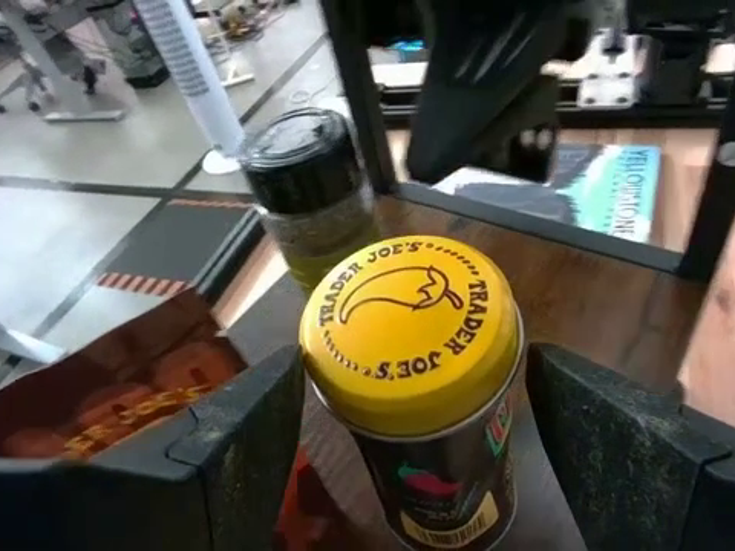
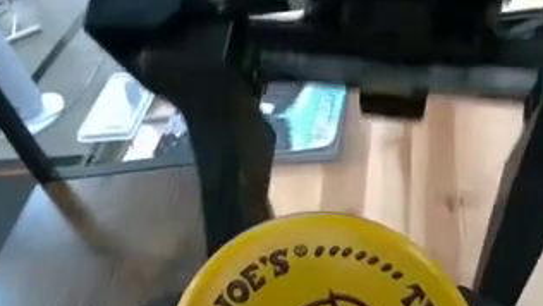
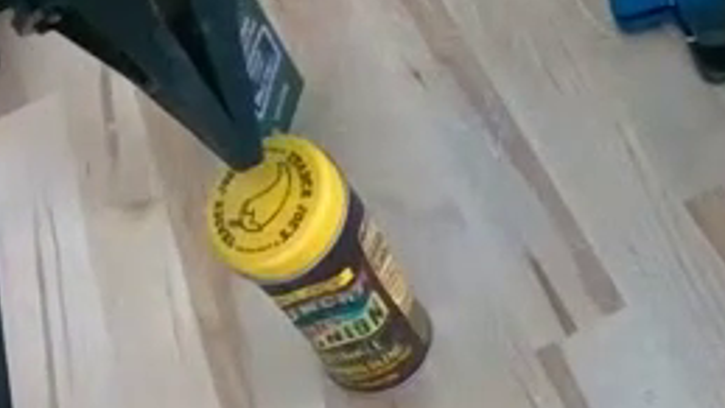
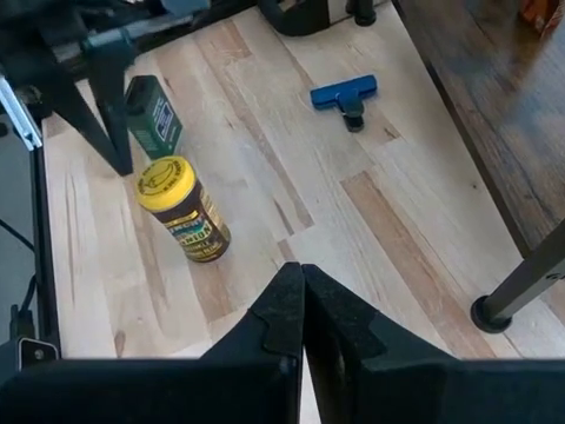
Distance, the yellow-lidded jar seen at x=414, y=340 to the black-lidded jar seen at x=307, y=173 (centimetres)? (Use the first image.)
10.0 centimeters
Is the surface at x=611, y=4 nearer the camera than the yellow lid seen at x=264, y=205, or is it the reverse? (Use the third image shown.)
the yellow lid seen at x=264, y=205
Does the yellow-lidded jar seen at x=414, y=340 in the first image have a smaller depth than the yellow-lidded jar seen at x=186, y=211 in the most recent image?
yes
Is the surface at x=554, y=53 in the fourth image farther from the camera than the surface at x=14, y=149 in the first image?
no
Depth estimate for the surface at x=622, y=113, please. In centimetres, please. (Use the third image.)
42.1 centimeters
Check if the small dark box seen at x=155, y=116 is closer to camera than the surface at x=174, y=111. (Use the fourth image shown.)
yes
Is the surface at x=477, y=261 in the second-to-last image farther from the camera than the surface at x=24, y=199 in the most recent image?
no
